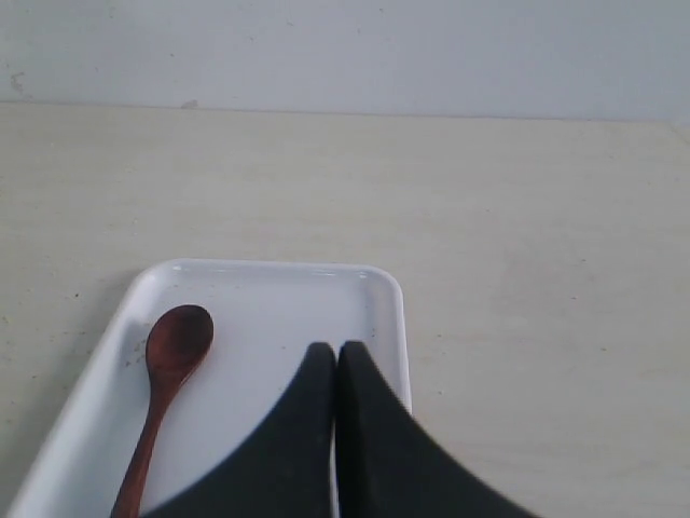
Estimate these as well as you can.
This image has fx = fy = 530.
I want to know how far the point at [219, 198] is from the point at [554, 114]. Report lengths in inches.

Approximately 18.0 inches.

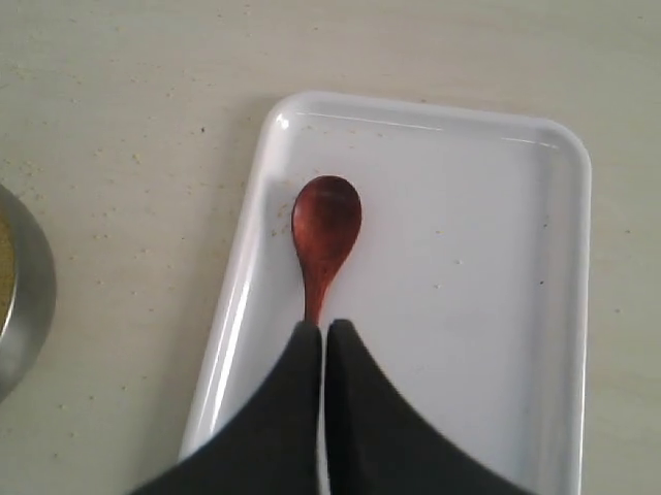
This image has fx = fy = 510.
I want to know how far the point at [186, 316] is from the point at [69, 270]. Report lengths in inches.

Approximately 3.2 inches.

